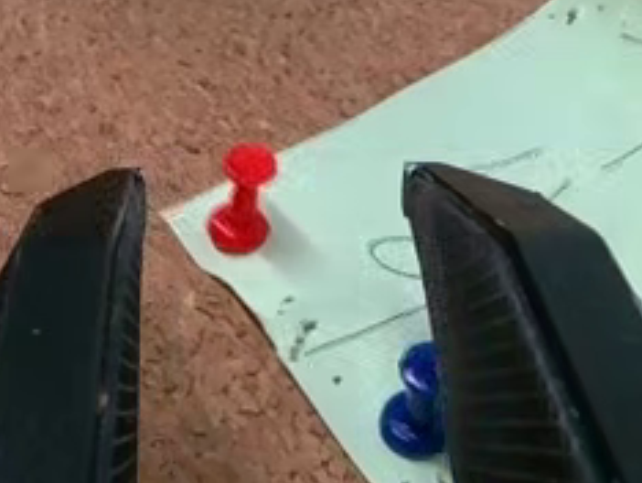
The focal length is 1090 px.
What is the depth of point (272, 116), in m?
0.149
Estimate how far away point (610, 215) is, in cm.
13.6
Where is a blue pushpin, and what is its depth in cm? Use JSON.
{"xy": [412, 407], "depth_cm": 11.5}
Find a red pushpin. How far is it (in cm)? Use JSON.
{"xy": [245, 198], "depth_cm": 12.9}
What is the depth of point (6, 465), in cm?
6.4
